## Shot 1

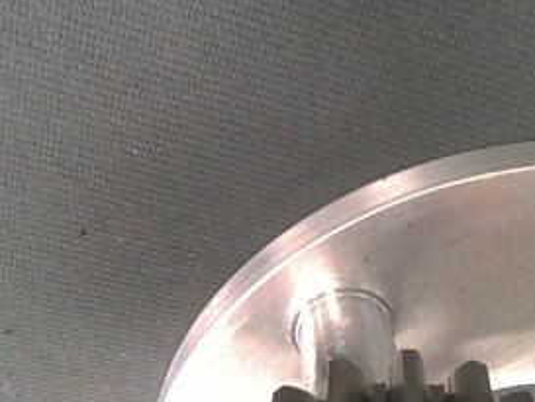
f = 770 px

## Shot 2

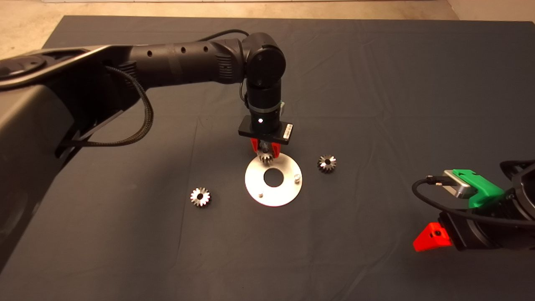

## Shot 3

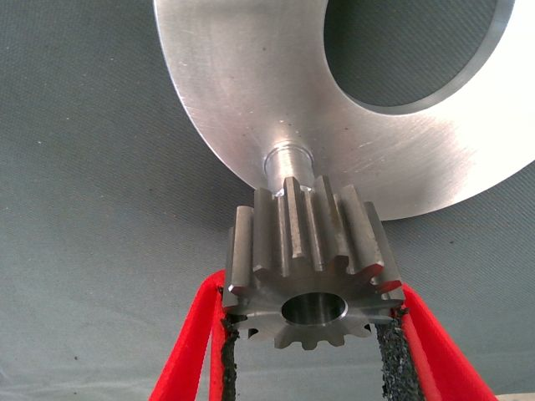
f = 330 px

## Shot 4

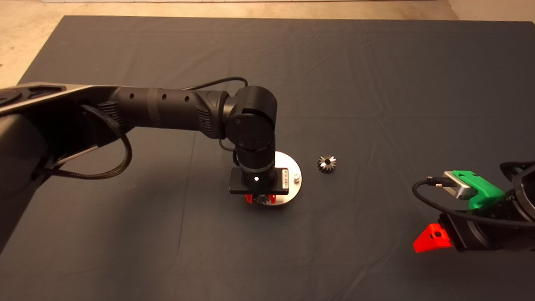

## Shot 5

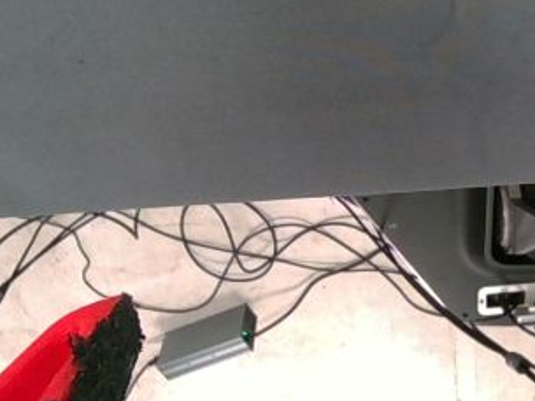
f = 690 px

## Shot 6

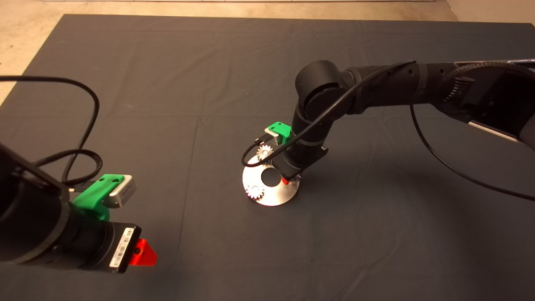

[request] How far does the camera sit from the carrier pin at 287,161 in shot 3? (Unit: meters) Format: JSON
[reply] {"result_m": 0.098}
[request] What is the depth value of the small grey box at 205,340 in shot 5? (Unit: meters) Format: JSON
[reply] {"result_m": 1.460}
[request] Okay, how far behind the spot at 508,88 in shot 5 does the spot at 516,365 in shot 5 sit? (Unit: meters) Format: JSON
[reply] {"result_m": 0.485}
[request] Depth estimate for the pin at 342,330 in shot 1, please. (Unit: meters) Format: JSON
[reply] {"result_m": 0.107}
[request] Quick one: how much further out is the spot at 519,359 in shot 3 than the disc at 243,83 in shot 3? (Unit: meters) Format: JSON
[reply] {"result_m": 0.117}
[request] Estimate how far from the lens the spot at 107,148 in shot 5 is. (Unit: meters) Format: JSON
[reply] {"result_m": 0.253}
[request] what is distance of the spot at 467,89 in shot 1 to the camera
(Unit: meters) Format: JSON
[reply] {"result_m": 0.107}
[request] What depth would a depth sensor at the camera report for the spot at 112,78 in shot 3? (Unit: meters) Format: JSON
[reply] {"result_m": 0.095}
